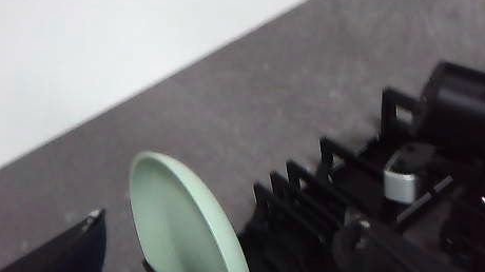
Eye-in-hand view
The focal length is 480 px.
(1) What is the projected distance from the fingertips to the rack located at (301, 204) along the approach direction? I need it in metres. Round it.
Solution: Approximately 0.32 metres
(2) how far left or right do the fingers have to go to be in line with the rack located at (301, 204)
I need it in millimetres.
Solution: Right 76 millimetres
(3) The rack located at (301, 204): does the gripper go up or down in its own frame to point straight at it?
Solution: Down
